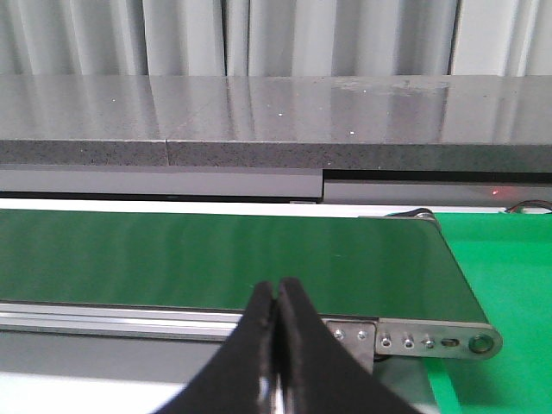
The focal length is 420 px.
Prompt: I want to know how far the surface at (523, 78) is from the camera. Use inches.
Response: 42.5 inches

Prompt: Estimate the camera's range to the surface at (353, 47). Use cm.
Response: 118.9 centimetres

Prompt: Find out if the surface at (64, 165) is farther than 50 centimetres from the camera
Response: yes

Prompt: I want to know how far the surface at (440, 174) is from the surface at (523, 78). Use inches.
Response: 26.2 inches

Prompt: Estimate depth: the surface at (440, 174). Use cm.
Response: 61.3 centimetres

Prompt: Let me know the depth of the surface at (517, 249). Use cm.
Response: 49.7 centimetres

